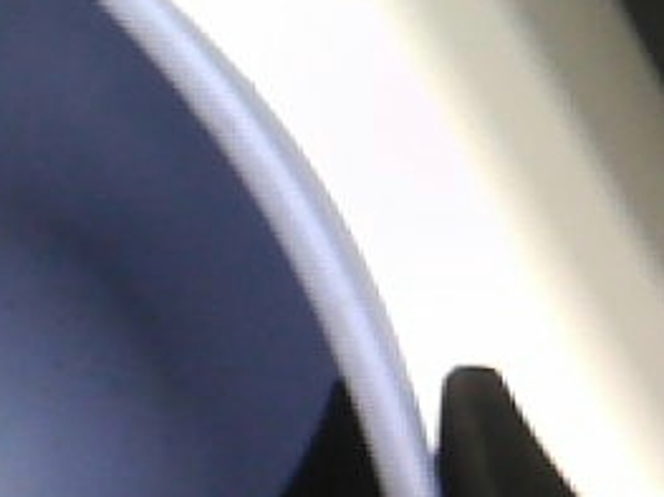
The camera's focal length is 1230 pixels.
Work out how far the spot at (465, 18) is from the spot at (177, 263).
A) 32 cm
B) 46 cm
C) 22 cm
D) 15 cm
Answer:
C) 22 cm
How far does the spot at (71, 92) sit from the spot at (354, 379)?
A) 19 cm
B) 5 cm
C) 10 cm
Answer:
B) 5 cm
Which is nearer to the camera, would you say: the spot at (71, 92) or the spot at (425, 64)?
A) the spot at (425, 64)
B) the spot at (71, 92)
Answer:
B) the spot at (71, 92)
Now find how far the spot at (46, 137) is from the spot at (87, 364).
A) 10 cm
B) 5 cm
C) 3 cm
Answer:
C) 3 cm
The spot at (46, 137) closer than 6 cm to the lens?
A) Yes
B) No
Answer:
B) No
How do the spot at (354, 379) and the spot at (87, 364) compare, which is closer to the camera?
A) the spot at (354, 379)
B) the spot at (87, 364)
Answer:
A) the spot at (354, 379)
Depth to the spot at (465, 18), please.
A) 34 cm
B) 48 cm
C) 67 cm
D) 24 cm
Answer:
A) 34 cm
